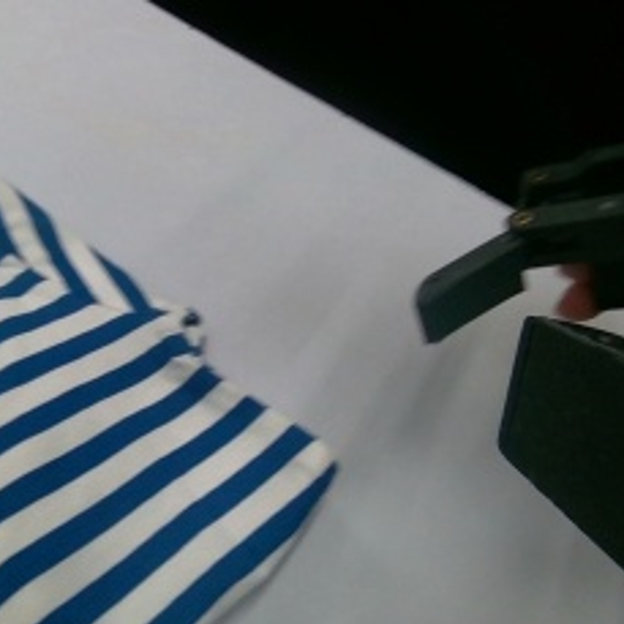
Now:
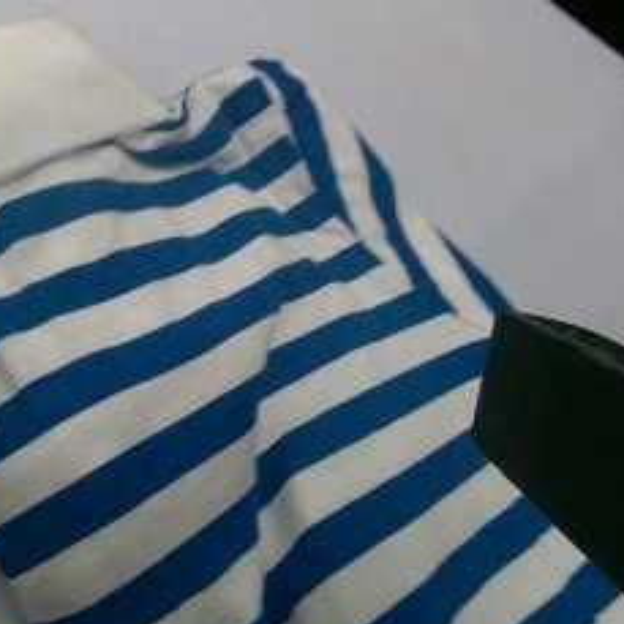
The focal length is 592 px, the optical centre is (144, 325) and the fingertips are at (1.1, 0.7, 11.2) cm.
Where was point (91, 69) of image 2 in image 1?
out of view
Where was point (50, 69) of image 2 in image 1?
out of view
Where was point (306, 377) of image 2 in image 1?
out of view
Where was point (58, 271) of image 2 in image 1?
out of view
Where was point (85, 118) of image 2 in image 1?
out of view
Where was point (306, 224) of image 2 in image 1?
out of view
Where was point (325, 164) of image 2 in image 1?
out of view
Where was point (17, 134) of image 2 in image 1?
out of view
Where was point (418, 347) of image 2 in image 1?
[63, 330]
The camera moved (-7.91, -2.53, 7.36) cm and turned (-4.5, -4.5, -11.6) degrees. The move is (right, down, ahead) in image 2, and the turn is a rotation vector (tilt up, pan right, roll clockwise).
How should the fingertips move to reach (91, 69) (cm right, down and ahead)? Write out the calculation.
Match in image 1: out of view, so can't triangulate
Depth by eye ≈ 14.1 cm
Right of the camera = (x - centre x) * depth / focal length = (91 - 144) * 14.1 / 592 = -1.3 cm
Down from the camera = (y - centre y) * depth / focal length = (69 - 325) * 14.1 / 592 = -6.1 cm
From the fingertips = (right, down, depth) - fingertips = (-1.3, -6.1, 14.1) - (1.1, 0.7, 11.2) = (-2.4, -6.8, 2.9) cm
Is that point where the fingertips would close? no
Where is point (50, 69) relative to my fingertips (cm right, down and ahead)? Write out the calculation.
Match in image 1: out of view, so can't triangulate
Depth by eye ≈ 13.6 cm
Right of the camera = (x - centre x) * depth / focal length = (50 - 144) * 13.6 / 592 = -2.2 cm
Down from the camera = (y - centre y) * depth / focal length = (69 - 325) * 13.6 / 592 = -5.9 cm
From the fingertips = (right, down, depth) - fingertips = (-2.2, -5.9, 13.6) - (1.1, 0.7, 11.2) = (-3.3, -6.6, 2.4) cm
Is that point where the fingertips would close? no
